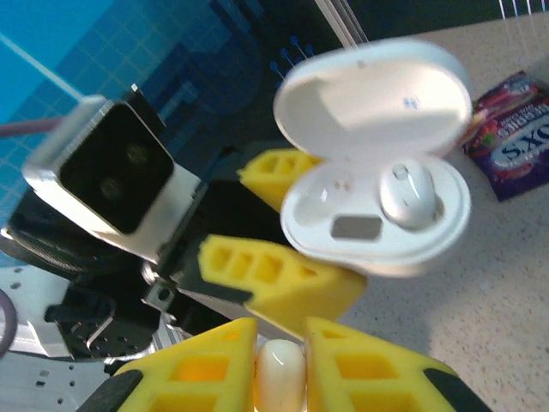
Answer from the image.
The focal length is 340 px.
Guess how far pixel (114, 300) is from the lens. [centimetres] around 22.1 cm
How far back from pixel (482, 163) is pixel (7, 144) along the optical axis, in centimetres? around 15.5 cm
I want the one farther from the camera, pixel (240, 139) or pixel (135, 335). pixel (240, 139)
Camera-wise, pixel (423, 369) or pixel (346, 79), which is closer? pixel (423, 369)
